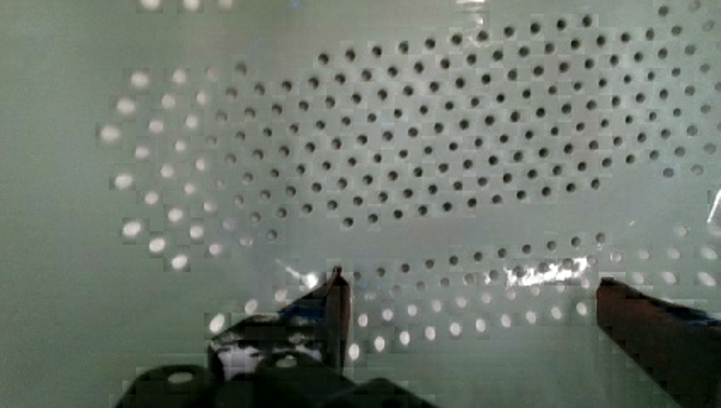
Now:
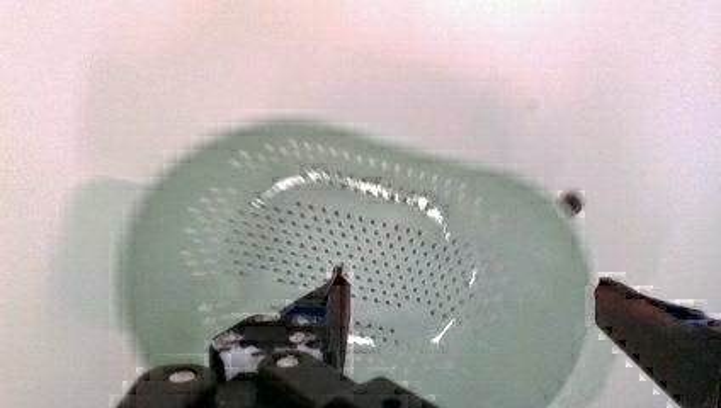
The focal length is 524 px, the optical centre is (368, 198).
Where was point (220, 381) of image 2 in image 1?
on the gripper
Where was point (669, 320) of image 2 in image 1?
on the gripper
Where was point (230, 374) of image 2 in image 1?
on the gripper
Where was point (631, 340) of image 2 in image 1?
on the gripper
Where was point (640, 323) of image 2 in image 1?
on the gripper
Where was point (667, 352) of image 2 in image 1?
on the gripper
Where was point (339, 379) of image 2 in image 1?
on the gripper
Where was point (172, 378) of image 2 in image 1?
on the gripper
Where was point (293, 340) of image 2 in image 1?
on the gripper
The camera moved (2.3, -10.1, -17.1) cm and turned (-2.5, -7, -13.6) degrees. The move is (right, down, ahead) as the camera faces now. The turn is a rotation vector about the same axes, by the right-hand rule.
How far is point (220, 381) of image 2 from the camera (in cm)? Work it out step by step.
Same point in image 1: it moves with the camera, so can't triangulate
Depth ≈ 10.2 cm
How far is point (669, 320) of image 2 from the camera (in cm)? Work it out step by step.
Same point in image 1: it moves with the camera, so can't triangulate
Depth ≈ 13.3 cm
